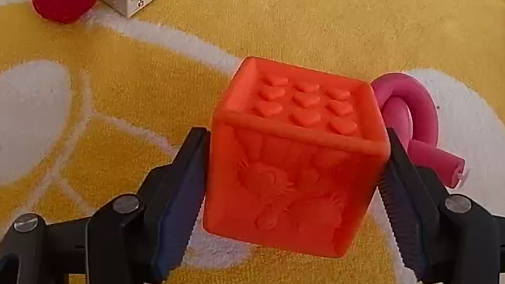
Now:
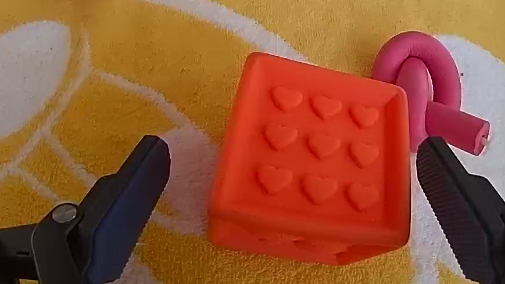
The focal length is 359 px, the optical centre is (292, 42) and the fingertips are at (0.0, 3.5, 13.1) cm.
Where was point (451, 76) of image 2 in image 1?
[429, 112]
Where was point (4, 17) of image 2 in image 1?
out of view
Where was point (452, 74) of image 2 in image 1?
[430, 110]
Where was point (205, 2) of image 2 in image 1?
[198, 42]
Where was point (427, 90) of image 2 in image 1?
[408, 128]
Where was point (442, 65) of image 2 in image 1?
[421, 102]
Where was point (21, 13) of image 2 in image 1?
[17, 50]
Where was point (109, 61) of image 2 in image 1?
[111, 104]
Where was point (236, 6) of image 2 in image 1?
[228, 46]
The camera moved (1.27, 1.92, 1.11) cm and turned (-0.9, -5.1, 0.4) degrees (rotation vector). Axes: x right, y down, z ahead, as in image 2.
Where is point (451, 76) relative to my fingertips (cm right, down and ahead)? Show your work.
Match in image 1: (429, 112)
Lens distortion: too large to triangulate
Depth ~ 16.7 cm
Right of the camera ~ 8.0 cm
Down from the camera ~ 1.7 cm
From the fingertips = (right, down, depth) - fingertips = (8.0, 1.7, 16.7) - (0.0, 3.5, 13.1) = (8.0, -1.8, 3.6) cm
Between the fingers? no
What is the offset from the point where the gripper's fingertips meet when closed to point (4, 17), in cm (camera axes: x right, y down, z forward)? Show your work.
Match in image 1: out of view, so can't triangulate
Depth ~ 14.9 cm
Right of the camera ~ -15.7 cm
Down from the camera ~ -1.3 cm
From the fingertips = (right, down, depth) - fingertips = (-15.7, -1.3, 14.9) - (0.0, 3.5, 13.1) = (-15.7, -4.8, 1.8) cm
Between the fingers? no
